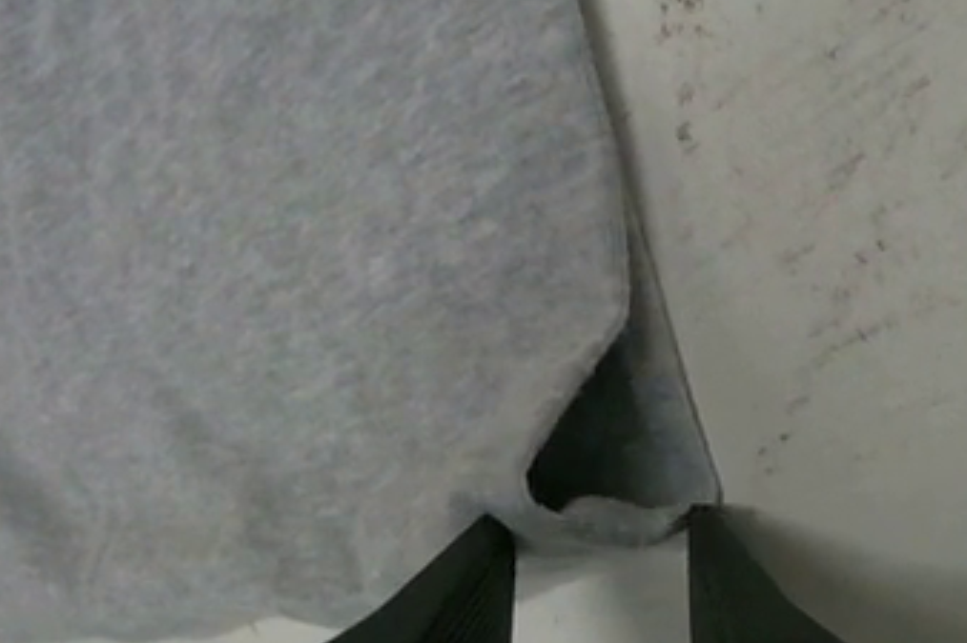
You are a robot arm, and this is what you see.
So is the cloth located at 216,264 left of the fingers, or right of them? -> left
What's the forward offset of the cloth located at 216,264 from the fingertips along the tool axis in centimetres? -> 7.5
